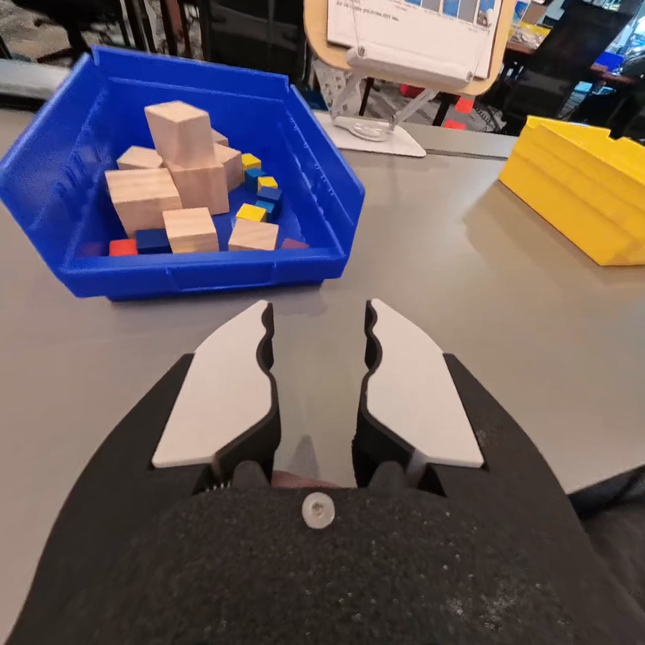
Question: So how far away from us is the blue bin at (195, 275) in this picture?
Answer: About 20.3cm.

Question: Who's closer to the camera, point (23, 553) or the grey bench at (436, 279)?
Answer: Point (23, 553).

Question: Based on this photo, what's the distance between the grey bench at (436, 279) and the blue bin at (195, 275)?
Answer: About 25.7cm.

Question: Give the depth of point (283, 300) relative to the camera.
Answer: About 25.7cm.

Question: Between point (219, 10) and point (497, 86), which is nearer the lens?
Answer: Point (219, 10).

Question: Need to know how much deeper point (379, 167) is than point (141, 507).
Answer: About 42.9cm.

Question: the depth at point (283, 199)?
Answer: About 35.9cm.

Question: Please estimate how far point (141, 507) lies from point (283, 300).
Answer: About 21.1cm.

